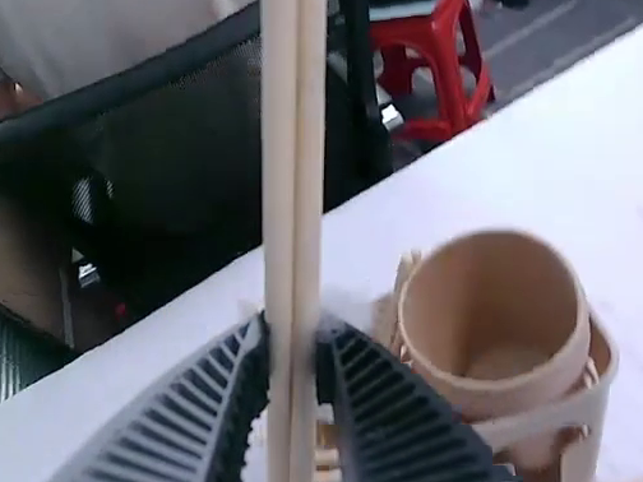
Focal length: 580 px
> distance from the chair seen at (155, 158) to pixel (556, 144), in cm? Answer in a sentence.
I'd say 42.2 cm.
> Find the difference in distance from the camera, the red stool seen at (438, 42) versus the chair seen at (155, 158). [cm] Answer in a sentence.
The gap is 46.6 cm.
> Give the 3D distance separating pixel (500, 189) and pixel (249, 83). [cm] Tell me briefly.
Looks like 31.1 cm.
